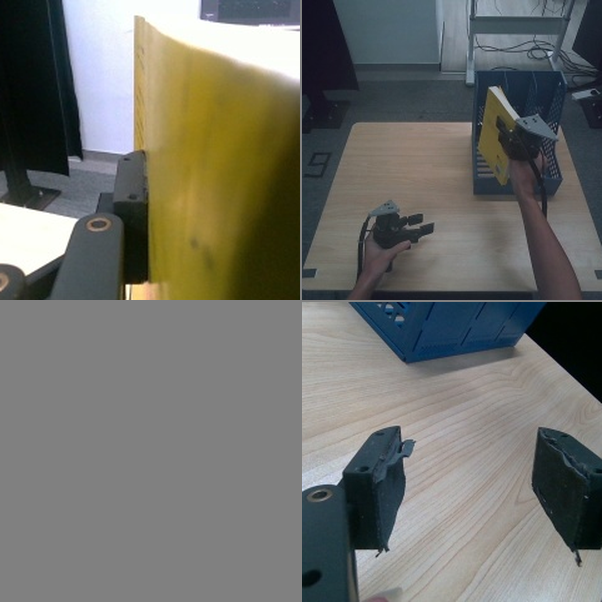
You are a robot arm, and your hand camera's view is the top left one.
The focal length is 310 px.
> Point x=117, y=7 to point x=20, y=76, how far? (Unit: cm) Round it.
Roughly 65 centimeters
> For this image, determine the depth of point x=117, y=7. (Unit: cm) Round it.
Roughly 168 centimeters
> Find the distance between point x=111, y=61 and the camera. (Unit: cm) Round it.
Roughly 181 centimeters
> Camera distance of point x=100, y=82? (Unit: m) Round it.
Roughly 1.89 meters
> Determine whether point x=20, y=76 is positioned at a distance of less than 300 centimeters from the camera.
Yes
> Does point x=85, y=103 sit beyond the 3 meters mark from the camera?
No
